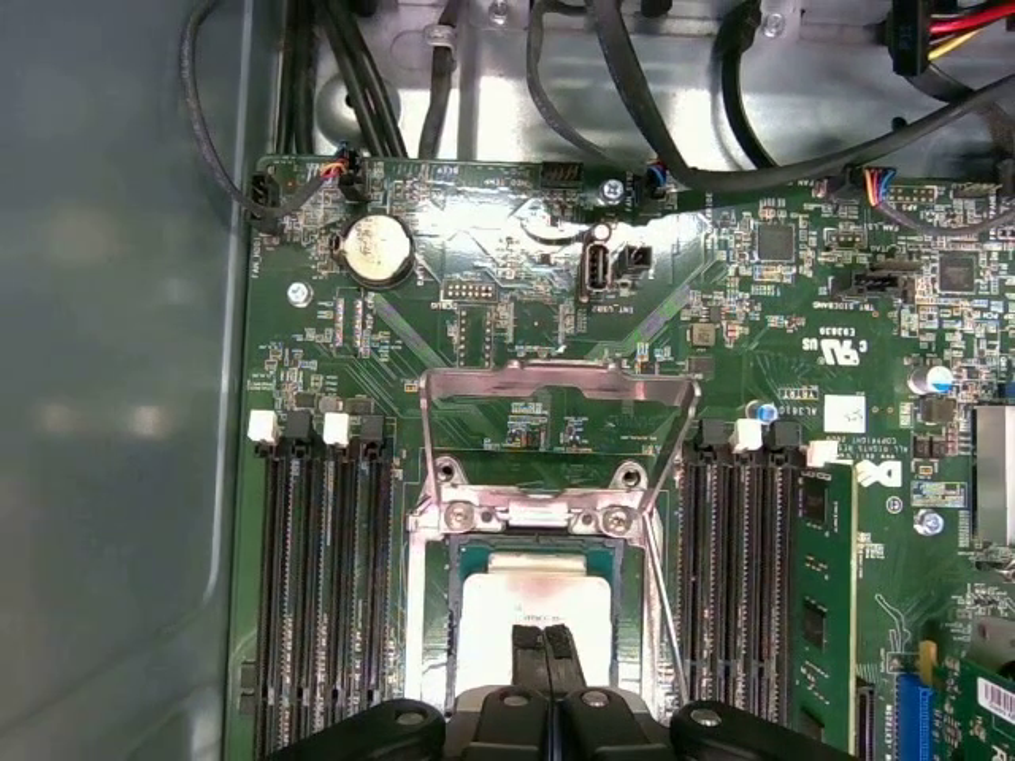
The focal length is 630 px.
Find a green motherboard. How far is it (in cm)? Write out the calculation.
Pixel: (533, 381)
Edge pixels: (242, 458), (976, 460)
Size in the image = sqrt((976 - 242)^2 + (460 - 458)^2) = 734 px
Real size: about 22.5 cm
Distance from the camera = focal length * real size / size in the image = 630 * 22.5 / 734 = 19.3 cm
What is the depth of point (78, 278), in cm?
11.7
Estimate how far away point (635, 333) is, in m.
0.193
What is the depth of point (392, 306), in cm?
19.2
